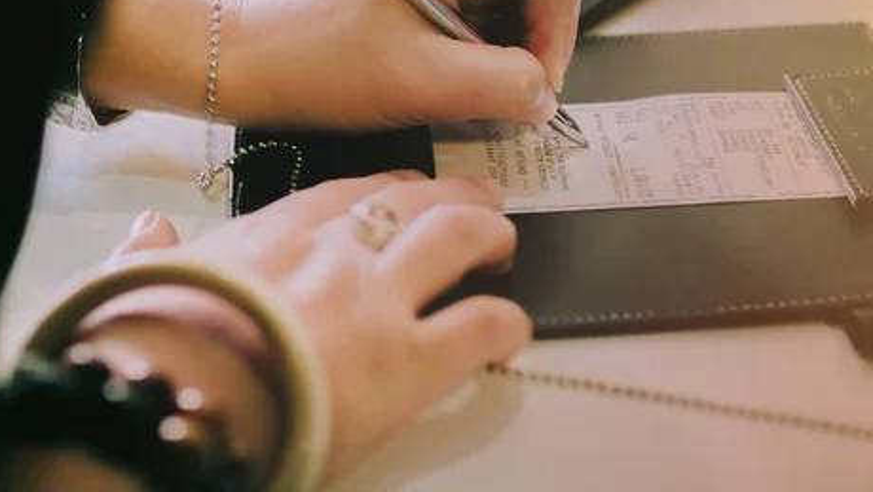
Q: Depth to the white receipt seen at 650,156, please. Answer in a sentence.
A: The depth is 37.7cm.
